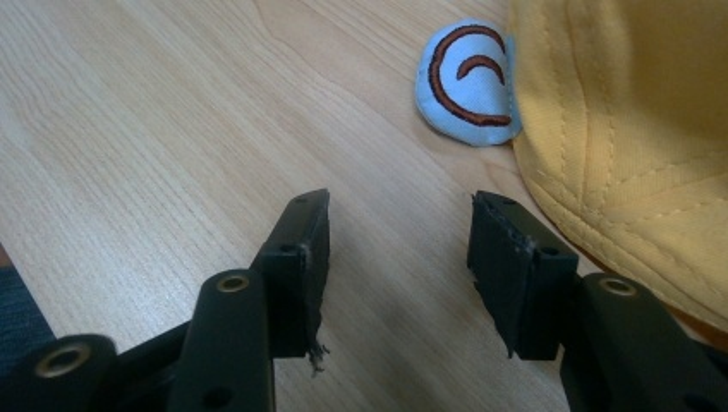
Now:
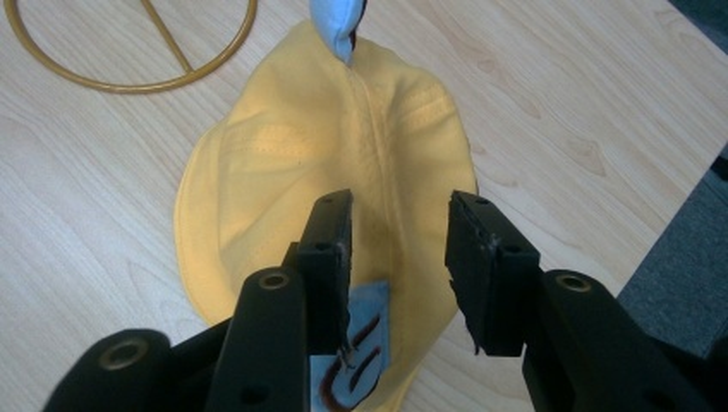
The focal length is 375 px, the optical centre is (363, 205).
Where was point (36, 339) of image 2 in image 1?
[358, 289]
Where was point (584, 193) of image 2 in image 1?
out of view
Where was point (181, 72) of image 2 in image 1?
out of view
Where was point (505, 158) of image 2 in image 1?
out of view
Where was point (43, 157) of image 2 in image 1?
[324, 31]
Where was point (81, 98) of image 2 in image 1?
out of view
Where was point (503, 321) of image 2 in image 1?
on the gripper
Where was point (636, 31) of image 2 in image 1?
out of view
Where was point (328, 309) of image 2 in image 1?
on the gripper
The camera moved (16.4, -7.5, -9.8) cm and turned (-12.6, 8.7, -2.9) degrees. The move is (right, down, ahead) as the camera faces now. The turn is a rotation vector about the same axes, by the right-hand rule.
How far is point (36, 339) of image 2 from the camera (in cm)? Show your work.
Same point in image 1: (358, 289)
Lens distortion: small
Without the rotation = (358, 289) rotated by (12.6, -8.7, 2.9) degrees = (299, 204)
Parallax in x = 299 - 36 = 263 px
Pixels from centre = 299 - 363 = -64 px
Depth = (focal length * move right - pixels from centre * move ahead) / parallax = (375 * 16.4 - (-64) * (-9.8)) / 263 = (6150 - 627.2) / 263 = 5522.8 / 263 = 21.0 cm
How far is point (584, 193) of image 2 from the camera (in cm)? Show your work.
Same point in image 1: out of view, so can't triangulate
Depth ≈ 28.4 cm
